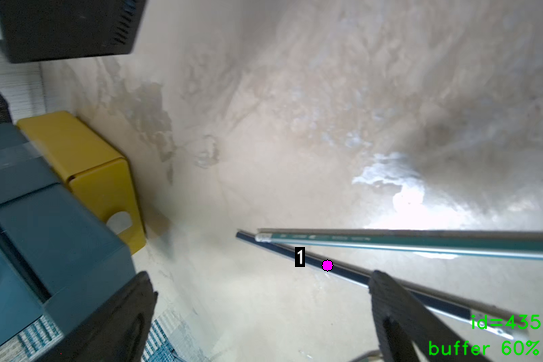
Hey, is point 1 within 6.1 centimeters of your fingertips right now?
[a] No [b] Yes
a

